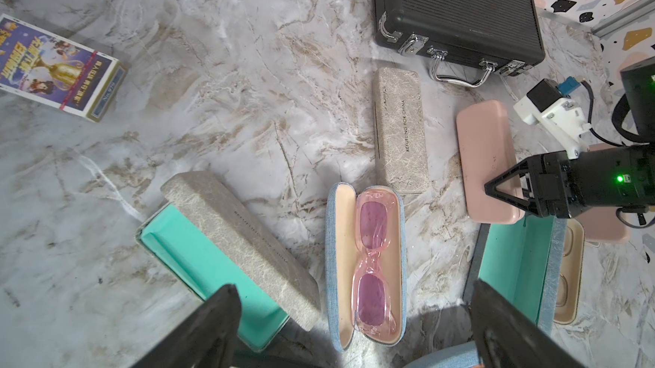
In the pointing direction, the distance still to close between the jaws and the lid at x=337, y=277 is 4 inches.
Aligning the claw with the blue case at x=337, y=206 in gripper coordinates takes 1 inch to the left and 3 inches down.
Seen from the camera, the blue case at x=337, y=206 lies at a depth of 11 inches.
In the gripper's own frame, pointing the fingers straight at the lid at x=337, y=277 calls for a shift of 1 inch left and 5 inches down.
